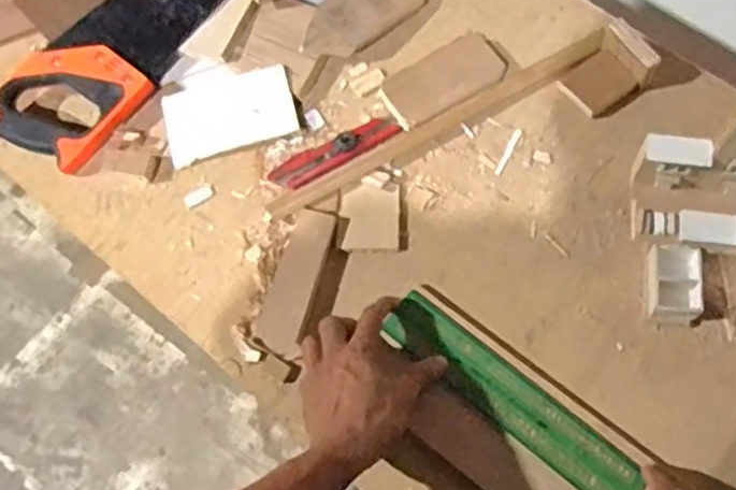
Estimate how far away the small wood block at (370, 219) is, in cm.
68.0
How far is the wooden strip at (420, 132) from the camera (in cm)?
71.3
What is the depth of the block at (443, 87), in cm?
73.1
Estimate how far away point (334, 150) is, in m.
0.695
